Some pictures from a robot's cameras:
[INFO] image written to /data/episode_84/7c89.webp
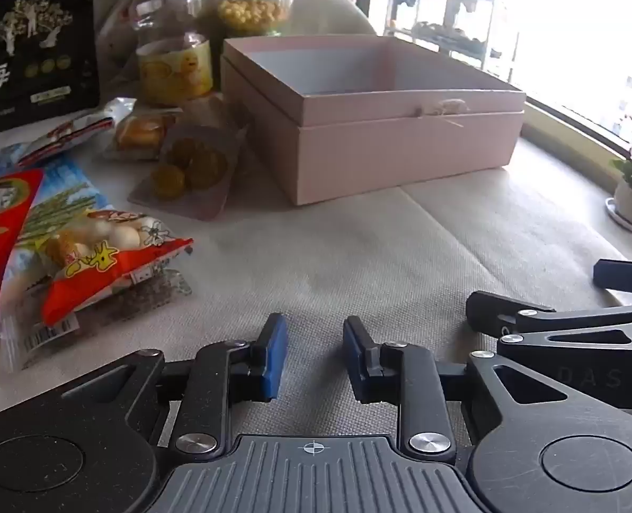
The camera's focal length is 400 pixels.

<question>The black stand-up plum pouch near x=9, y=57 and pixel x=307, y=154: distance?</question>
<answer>37.6 centimetres.</answer>
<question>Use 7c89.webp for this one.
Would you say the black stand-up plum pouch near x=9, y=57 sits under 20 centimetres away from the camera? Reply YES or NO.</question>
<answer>NO.</answer>
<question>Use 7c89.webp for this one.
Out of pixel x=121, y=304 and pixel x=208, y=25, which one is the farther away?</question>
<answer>Pixel x=208, y=25.</answer>
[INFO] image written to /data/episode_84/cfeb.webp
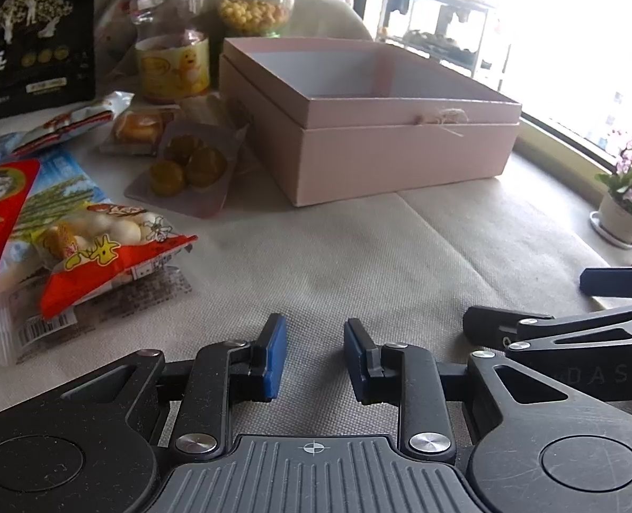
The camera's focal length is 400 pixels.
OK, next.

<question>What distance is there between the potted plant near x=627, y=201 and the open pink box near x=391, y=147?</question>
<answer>167.5 centimetres.</answer>
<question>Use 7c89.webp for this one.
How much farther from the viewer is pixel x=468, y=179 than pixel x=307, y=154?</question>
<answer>6.4 centimetres.</answer>
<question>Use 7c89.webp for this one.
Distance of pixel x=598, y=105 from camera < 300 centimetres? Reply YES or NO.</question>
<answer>YES.</answer>
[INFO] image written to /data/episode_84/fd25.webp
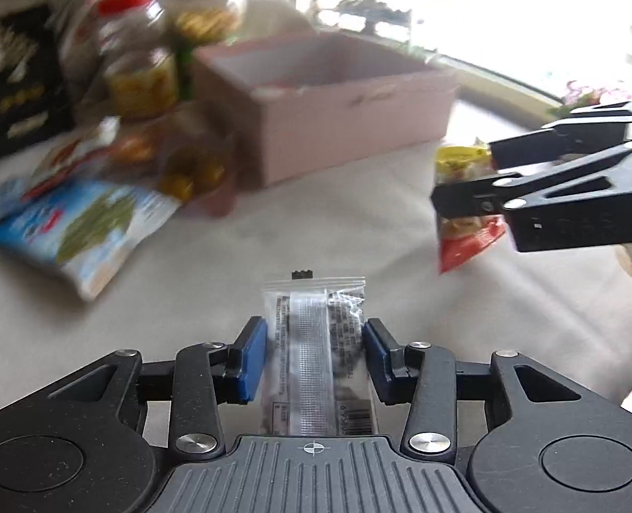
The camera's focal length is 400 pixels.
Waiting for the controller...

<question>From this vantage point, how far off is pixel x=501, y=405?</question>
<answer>7.6 centimetres.</answer>
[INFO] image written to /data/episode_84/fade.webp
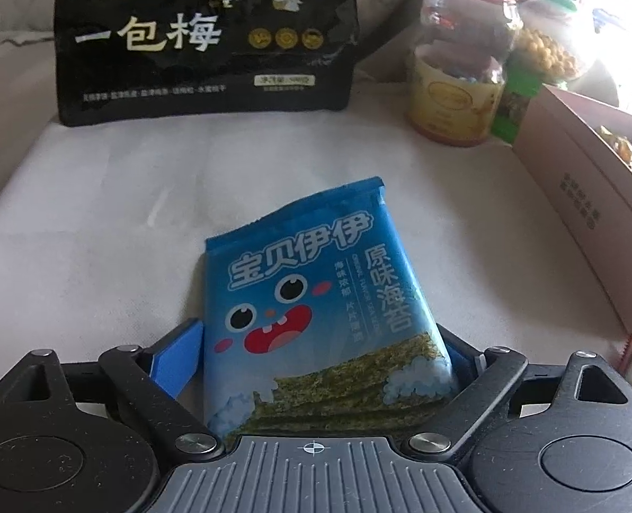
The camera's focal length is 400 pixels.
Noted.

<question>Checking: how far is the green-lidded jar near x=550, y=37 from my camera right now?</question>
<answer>26.3 centimetres.</answer>
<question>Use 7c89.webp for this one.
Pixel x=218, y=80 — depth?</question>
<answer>40.8 centimetres.</answer>
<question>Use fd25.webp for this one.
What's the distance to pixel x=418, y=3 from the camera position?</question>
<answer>192.6 centimetres.</answer>
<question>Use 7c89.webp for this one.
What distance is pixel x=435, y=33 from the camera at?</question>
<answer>212.7 centimetres.</answer>
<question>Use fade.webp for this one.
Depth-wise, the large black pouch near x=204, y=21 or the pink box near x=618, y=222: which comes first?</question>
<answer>The pink box.</answer>
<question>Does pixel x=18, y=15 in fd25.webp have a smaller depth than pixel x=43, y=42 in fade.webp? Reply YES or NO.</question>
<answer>YES.</answer>
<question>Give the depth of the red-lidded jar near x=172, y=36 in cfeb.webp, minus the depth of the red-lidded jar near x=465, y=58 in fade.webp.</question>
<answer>7.3 centimetres.</answer>
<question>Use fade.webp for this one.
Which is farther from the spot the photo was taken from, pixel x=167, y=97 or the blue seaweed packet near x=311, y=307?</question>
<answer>Pixel x=167, y=97.</answer>
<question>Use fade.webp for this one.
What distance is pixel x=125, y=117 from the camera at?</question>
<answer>26.3 centimetres.</answer>
